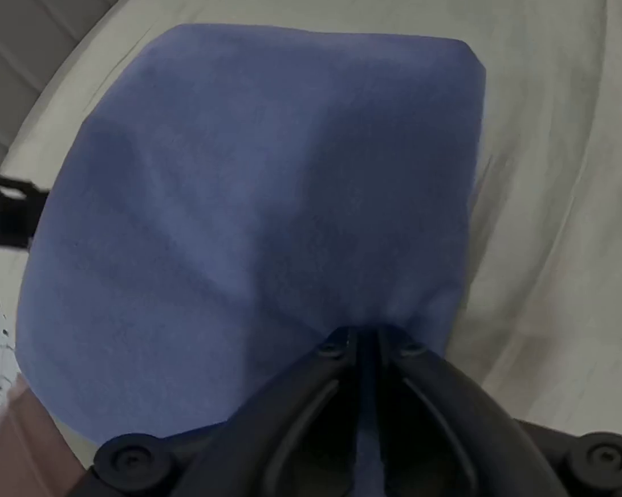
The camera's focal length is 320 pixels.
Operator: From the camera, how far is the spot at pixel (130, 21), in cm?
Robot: Maybe 40.1 cm.
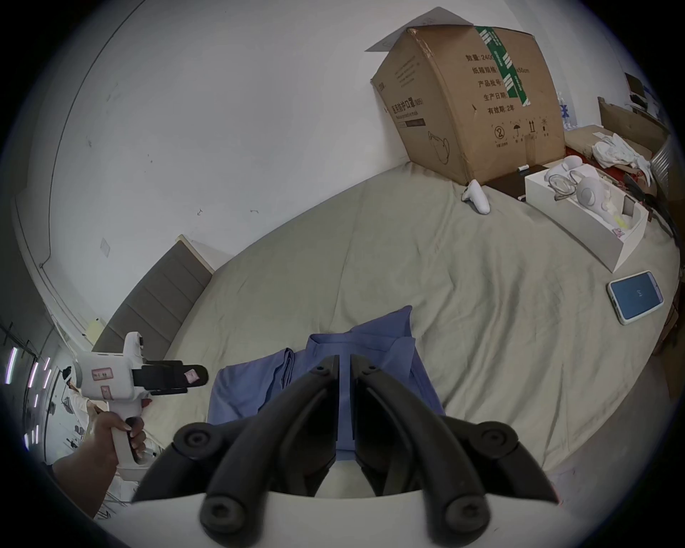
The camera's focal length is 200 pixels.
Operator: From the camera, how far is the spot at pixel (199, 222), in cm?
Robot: Maybe 110.4 cm.
